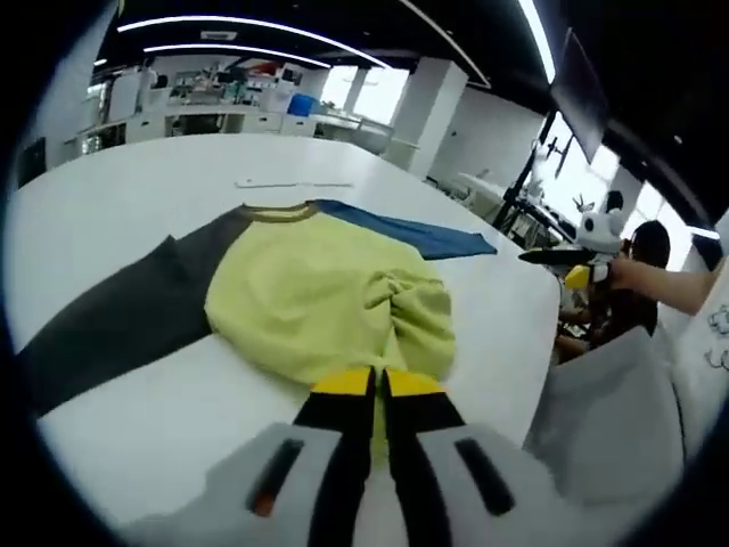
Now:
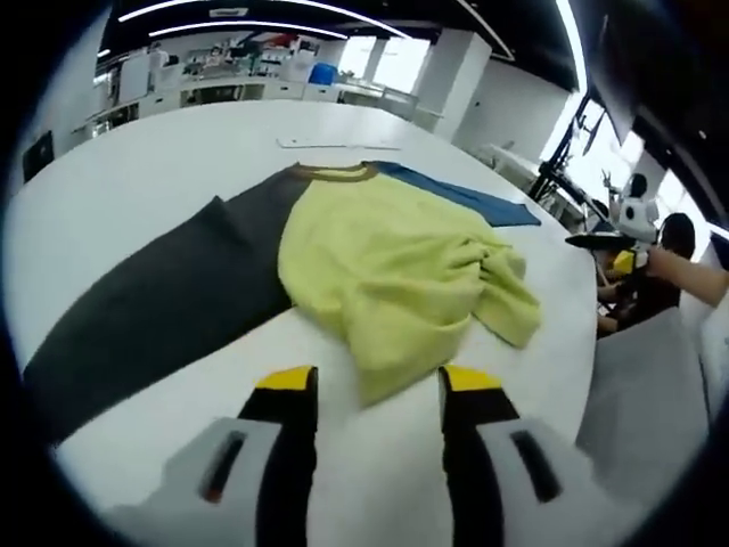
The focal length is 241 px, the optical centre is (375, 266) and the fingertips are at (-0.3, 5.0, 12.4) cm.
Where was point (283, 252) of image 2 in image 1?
[213, 286]
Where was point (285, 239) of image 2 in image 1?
[217, 277]
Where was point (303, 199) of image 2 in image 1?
[240, 240]
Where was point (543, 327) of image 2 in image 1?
[458, 362]
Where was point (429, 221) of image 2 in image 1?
[357, 258]
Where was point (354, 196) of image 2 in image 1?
[289, 235]
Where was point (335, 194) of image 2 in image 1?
[271, 234]
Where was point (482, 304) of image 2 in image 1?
[395, 340]
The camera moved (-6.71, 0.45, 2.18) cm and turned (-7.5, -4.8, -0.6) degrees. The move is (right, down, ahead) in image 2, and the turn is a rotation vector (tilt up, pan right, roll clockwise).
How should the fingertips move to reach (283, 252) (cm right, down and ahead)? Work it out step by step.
In image 1: (213, 286)
Lens distortion: too large to triangulate
Estimated depth ≈ 18.7 cm
Right of the camera ≈ -7.6 cm
Down from the camera ≈ -1.2 cm
From the fingertips = (right, down, depth) - fingertips = (-7.6, -1.2, 18.7) - (-0.3, 5.0, 12.4) = (-7.3, -6.2, 6.3) cm
Would the fingertips close on that exact spot? no
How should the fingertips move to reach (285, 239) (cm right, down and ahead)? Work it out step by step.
In image 1: (217, 277)
Lens distortion: too large to triangulate
Estimated depth ≈ 19.9 cm
Right of the camera ≈ -7.9 cm
Down from the camera ≈ -2.3 cm
From the fingertips = (right, down, depth) - fingertips = (-7.9, -2.3, 19.9) - (-0.3, 5.0, 12.4) = (-7.6, -7.3, 7.5) cm
Would the fingertips close on that exact spot? no
